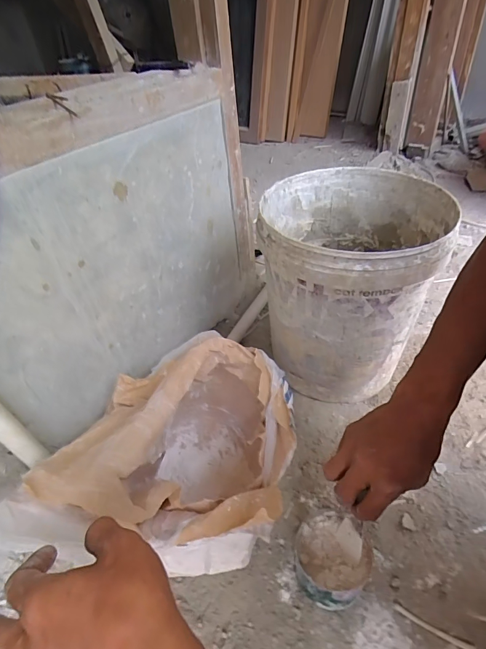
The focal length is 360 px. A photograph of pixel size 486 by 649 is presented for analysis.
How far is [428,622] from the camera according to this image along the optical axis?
47.5cm

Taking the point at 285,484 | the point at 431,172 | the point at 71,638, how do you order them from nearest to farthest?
1. the point at 71,638
2. the point at 285,484
3. the point at 431,172

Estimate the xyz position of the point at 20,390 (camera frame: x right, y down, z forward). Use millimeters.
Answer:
(-331, 98, 534)

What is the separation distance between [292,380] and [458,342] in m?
0.406

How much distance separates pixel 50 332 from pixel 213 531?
36.7 cm

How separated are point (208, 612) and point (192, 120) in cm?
76.3

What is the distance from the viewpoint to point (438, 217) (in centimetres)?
61.9

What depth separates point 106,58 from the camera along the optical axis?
42.18 inches

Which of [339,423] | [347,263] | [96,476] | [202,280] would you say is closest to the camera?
[96,476]

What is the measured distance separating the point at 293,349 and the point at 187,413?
245 mm

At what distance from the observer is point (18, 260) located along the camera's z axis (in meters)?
0.468

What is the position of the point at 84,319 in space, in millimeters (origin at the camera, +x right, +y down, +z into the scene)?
(-259, -8, 586)

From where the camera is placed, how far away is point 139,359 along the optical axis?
2.365ft

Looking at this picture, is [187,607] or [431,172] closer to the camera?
[187,607]

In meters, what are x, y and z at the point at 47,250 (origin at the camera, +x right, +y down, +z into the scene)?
(-0.271, -0.103, 0.496)

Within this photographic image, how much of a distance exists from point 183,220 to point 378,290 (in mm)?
385

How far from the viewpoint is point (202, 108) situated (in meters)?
0.635

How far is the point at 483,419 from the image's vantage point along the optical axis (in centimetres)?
68.5

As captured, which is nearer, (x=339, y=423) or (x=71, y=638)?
(x=71, y=638)

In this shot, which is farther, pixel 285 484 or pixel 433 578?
pixel 285 484

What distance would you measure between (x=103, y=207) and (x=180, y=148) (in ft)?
0.601

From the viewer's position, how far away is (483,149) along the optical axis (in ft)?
5.767

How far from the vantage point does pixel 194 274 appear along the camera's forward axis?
78.9cm
